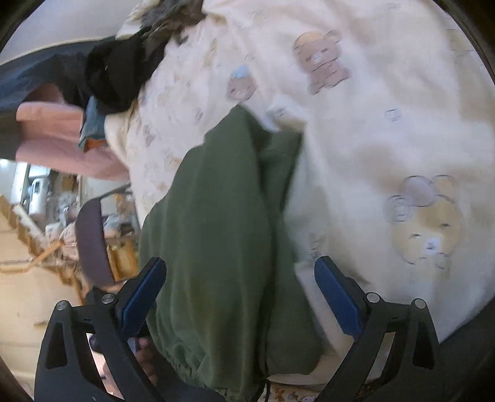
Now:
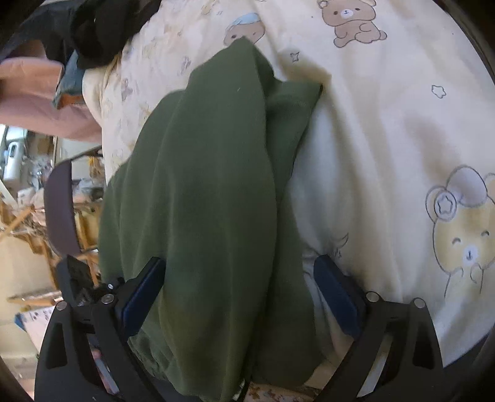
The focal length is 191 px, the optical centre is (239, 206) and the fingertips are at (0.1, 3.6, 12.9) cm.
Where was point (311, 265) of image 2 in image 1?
[311, 268]
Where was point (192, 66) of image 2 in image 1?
[204, 119]
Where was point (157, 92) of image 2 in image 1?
[178, 140]
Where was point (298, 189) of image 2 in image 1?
[287, 214]
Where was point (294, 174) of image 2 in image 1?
[285, 204]
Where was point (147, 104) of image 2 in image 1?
[171, 151]
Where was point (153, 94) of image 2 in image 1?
[175, 141]
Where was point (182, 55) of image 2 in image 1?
[194, 105]
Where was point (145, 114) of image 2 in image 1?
[170, 160]
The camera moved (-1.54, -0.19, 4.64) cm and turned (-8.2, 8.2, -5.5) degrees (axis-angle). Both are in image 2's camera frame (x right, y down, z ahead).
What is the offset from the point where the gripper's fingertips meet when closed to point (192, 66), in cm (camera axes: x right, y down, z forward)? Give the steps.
Same point in image 1: (204, 119)
Lens distortion: too large to triangulate
Depth ≈ 17.2 cm
Right of the camera ≈ -5.4 cm
Down from the camera ≈ -16.3 cm
From the fingertips = (right, down, depth) − fingertips = (-5.4, -16.3, 17.2) − (0.1, 3.6, 12.9) = (-5.5, -19.9, 4.3) cm
Between the fingers? no
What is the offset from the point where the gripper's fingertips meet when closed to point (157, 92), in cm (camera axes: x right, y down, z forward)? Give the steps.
Same point in image 1: (178, 140)
Lens distortion: too large to triangulate
Depth ≈ 22.3 cm
Right of the camera ≈ -11.9 cm
Down from the camera ≈ -16.7 cm
From the fingertips = (right, down, depth) − fingertips = (-11.9, -16.7, 22.3) − (0.1, 3.6, 12.9) = (-12.0, -20.3, 9.4) cm
Between the fingers? no
